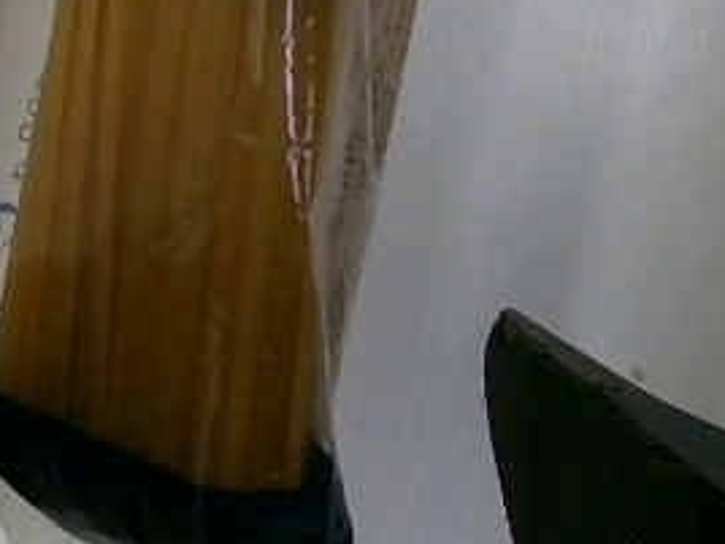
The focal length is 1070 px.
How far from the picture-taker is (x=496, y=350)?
0.15 m

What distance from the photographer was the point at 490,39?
0.977ft

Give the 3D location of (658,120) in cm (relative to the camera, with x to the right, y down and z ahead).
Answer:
(8.0, -4.2, 30.4)

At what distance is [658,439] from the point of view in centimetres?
10.3

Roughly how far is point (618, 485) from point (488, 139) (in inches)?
7.82

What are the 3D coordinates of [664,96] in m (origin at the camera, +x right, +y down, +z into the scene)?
(0.082, -0.049, 0.305)

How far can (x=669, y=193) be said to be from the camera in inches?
11.95

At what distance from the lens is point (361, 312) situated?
28.9 cm

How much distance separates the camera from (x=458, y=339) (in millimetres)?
293

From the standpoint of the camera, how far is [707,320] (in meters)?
0.30

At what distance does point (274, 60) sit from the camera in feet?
0.34

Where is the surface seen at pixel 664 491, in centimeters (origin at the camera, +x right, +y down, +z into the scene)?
(2.5, 1.8, 9.5)

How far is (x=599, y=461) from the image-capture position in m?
0.11
